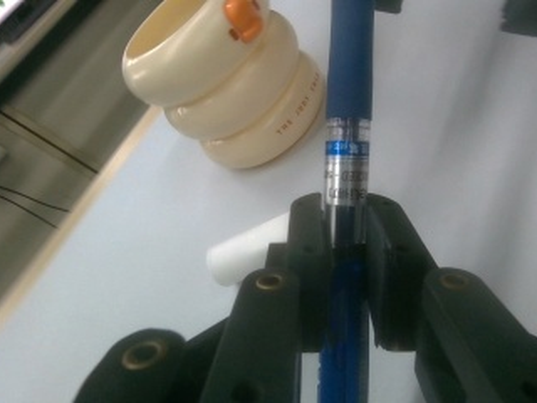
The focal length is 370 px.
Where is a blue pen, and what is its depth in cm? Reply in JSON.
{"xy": [344, 353], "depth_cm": 9.1}
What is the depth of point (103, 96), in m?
1.374
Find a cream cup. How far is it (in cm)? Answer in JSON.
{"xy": [212, 118], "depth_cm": 21.7}
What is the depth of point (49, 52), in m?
1.175
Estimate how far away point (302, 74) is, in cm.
23.4
